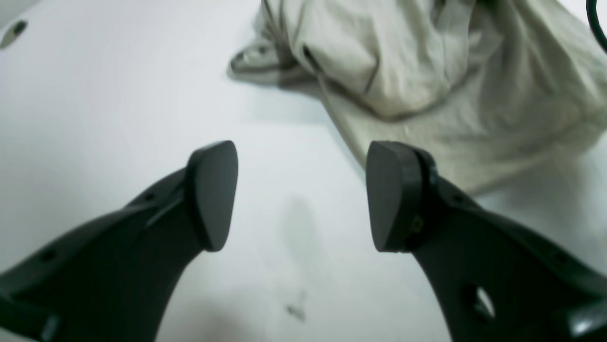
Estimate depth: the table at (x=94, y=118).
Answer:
27.3 cm
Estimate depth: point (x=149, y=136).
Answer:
25.2 cm
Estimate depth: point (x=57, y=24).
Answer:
38.6 cm
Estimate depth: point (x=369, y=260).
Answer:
17.7 cm
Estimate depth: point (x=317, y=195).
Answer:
20.3 cm
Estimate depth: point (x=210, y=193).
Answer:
8.8 cm
